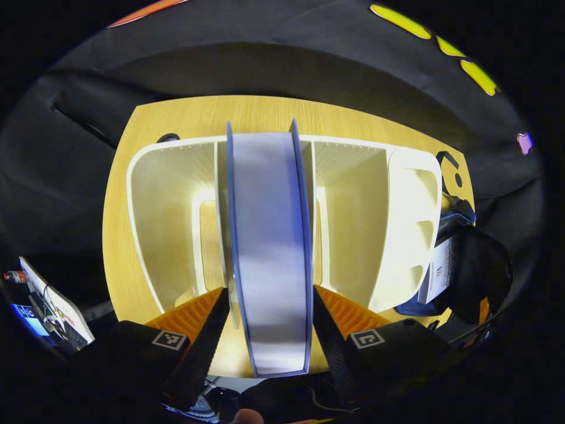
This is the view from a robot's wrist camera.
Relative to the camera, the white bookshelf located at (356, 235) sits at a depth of 23.0cm.
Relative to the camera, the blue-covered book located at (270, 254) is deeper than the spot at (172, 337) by 5.7cm.
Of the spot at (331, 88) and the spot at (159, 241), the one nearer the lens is the spot at (159, 241).
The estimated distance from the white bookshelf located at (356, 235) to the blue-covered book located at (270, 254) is 15.7cm.
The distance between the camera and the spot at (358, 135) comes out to 36.9cm.
